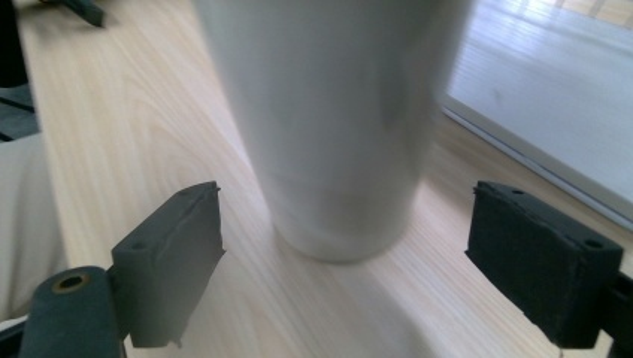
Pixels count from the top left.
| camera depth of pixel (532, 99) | 0.20m |
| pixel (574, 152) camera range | 0.17m |
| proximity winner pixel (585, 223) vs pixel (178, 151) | pixel (585, 223) |
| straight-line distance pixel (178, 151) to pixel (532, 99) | 0.23m |
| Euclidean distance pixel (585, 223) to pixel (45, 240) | 0.39m |
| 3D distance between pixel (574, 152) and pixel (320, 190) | 0.15m |
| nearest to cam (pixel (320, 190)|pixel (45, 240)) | pixel (320, 190) |
